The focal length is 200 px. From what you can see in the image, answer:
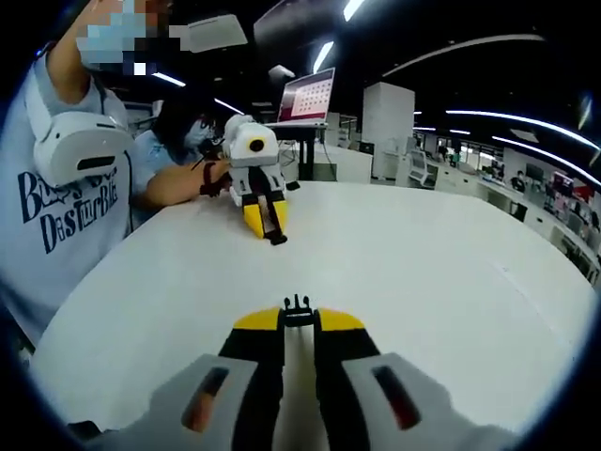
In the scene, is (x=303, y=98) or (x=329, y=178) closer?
(x=303, y=98)

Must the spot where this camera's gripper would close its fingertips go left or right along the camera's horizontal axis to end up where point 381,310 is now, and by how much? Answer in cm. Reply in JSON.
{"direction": "right", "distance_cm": 5.8}

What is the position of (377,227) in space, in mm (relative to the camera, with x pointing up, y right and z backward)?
(-6, 124, -300)

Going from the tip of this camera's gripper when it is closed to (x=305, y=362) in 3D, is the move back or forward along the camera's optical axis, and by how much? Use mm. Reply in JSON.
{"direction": "back", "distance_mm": 21}

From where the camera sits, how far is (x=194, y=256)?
0.211m

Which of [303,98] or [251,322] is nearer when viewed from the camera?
[251,322]

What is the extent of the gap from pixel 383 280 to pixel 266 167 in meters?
0.249

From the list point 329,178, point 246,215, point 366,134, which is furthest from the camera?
point 366,134

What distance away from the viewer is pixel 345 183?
58.0cm

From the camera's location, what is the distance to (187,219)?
1.009 feet

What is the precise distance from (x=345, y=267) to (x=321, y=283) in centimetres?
3.8

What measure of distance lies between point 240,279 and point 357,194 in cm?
37.1

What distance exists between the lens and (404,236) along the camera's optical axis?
276mm

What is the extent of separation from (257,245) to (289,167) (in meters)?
1.819

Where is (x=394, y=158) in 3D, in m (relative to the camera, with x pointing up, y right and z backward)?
(1.473, 2.115, -3.899)

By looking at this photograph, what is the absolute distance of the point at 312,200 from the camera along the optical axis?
0.416m

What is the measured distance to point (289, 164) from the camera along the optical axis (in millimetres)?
1947

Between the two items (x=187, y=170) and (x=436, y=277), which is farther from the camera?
(x=187, y=170)

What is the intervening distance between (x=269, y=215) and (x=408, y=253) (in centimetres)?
21.4

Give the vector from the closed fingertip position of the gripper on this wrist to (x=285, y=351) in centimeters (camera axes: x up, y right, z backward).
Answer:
(-3.1, -2.1, 1.4)

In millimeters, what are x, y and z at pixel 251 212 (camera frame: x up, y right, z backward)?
(16, -67, -265)

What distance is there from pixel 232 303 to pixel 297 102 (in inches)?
33.53

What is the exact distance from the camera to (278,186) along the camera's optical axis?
0.306 m

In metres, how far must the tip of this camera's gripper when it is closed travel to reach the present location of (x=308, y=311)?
0.009

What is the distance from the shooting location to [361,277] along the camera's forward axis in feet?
0.620

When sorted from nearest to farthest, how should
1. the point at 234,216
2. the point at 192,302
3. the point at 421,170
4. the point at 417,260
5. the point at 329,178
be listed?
1. the point at 192,302
2. the point at 417,260
3. the point at 234,216
4. the point at 329,178
5. the point at 421,170

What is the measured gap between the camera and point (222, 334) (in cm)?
12.2
